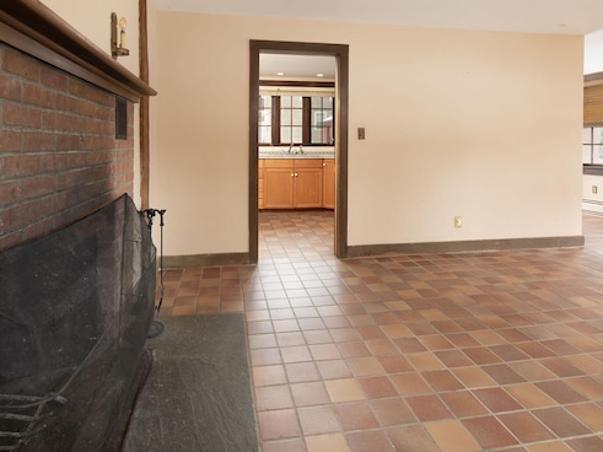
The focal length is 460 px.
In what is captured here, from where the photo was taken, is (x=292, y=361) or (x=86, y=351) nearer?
(x=86, y=351)

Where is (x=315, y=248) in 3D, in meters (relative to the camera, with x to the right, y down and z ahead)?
(0.14, 0.24, 4.84)

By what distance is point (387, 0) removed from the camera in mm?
3680

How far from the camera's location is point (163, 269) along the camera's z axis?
155 inches

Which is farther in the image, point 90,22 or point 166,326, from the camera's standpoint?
point 166,326

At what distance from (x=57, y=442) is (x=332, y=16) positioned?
3948 mm

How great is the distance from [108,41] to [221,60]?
5.57ft

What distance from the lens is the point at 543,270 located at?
3981 mm

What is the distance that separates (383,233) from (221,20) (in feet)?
8.19

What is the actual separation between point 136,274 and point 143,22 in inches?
88.9

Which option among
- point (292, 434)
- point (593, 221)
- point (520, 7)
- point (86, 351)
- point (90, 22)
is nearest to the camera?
point (86, 351)

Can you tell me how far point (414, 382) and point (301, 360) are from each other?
55 centimetres

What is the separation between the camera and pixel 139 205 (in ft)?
10.9

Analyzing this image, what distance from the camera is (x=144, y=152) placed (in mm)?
3367

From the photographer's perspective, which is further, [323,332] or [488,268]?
[488,268]

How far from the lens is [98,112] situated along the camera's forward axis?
6.48 ft

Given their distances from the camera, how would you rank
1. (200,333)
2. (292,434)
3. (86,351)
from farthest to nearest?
(200,333), (292,434), (86,351)

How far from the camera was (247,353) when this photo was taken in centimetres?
233

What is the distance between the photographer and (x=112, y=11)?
8.00 feet

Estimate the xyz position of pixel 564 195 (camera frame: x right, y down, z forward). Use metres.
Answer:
(2.78, -0.32, 4.90)

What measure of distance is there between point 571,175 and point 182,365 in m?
4.54

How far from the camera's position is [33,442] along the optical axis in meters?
0.91

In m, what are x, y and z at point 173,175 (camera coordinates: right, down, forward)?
(-1.14, -0.45, 3.99)
